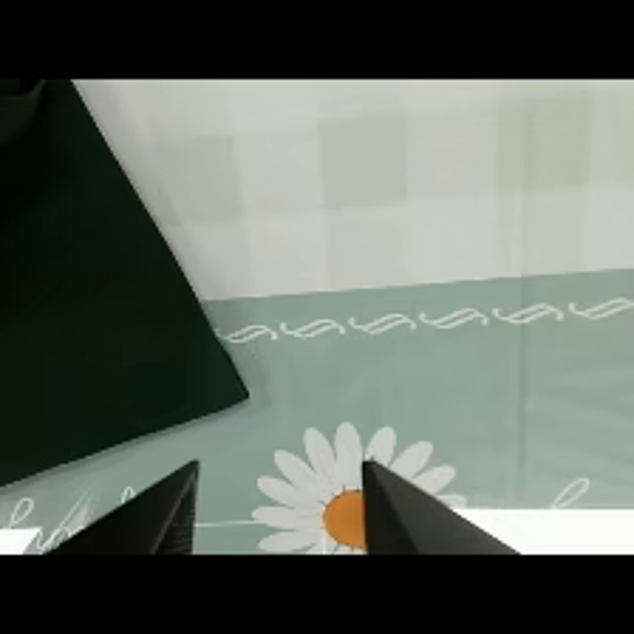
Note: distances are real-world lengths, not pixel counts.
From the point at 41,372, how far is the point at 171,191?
0.129m

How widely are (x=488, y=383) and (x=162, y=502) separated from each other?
0.232 metres

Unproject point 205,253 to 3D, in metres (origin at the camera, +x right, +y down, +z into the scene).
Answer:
(-0.036, -0.051, 0.333)

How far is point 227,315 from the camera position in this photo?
1.127ft

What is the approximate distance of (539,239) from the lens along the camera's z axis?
314 mm

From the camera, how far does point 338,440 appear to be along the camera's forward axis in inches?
14.25

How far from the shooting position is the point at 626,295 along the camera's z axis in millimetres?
320

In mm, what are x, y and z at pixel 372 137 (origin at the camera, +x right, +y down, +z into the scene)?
(46, -101, 306)

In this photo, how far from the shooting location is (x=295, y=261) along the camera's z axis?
329mm

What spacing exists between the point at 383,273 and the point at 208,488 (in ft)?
0.531

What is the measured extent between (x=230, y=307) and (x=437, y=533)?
8.58 inches

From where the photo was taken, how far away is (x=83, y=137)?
317 millimetres

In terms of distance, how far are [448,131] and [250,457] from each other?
20.1cm

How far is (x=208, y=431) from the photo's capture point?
0.369 m

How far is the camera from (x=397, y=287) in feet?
1.078

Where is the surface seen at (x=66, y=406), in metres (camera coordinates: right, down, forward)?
(-0.120, 0.031, 0.372)

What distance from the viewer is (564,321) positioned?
327 mm

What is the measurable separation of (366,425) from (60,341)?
17.5 cm
